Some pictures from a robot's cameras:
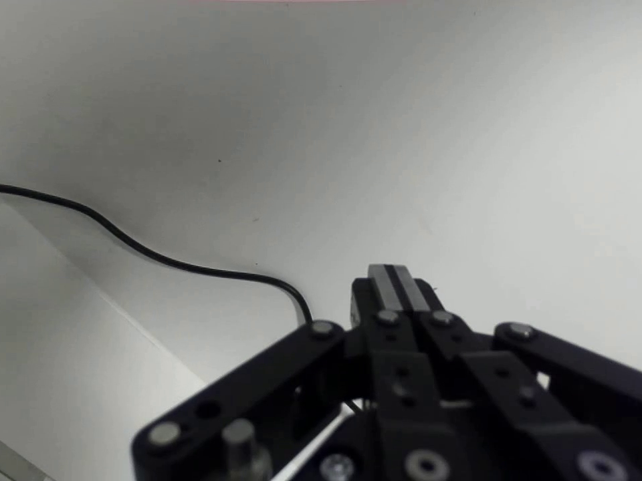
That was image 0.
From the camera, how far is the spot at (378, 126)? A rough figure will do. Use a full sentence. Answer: The range from the camera to the spot at (378, 126) is 0.35 m.
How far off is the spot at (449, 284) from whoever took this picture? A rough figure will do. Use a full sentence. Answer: The camera sees the spot at (449, 284) at a depth of 0.42 m.
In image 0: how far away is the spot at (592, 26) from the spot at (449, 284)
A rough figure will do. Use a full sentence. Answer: The distance separating the spot at (449, 284) and the spot at (592, 26) is roughly 0.22 m.
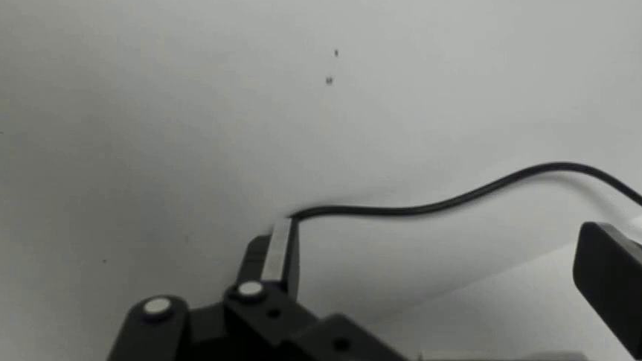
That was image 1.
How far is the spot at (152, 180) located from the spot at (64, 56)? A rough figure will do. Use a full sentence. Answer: The actual distance between the spot at (152, 180) and the spot at (64, 56) is close to 0.09 m.
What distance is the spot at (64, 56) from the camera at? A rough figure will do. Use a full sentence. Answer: The spot at (64, 56) lies at roughly 0.28 m from the camera.
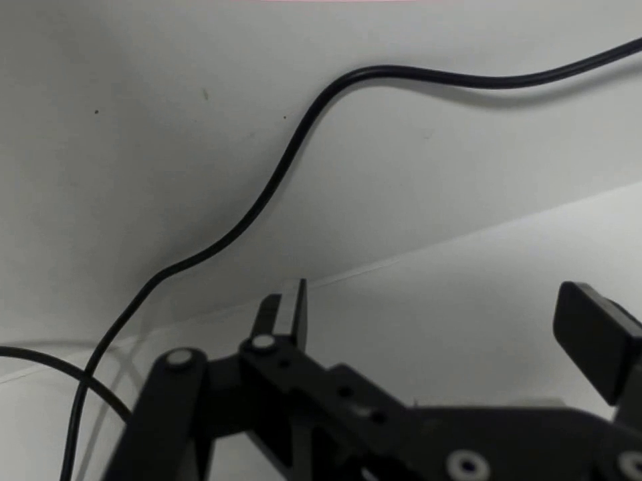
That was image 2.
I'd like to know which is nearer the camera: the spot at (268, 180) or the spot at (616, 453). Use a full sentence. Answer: In the comparison between the spot at (268, 180) and the spot at (616, 453), the closer to the camera is the spot at (616, 453).
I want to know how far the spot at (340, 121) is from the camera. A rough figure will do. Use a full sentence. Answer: The distance from the camera to the spot at (340, 121) is 0.28 m.
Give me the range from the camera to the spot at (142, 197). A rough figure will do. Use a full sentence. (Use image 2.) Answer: Measured from the camera, the spot at (142, 197) is 0.30 m away.
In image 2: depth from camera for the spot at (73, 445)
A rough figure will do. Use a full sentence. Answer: In camera coordinates, the spot at (73, 445) has a depth of 0.33 m.
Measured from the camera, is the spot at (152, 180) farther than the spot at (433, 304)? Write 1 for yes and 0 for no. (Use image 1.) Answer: 0
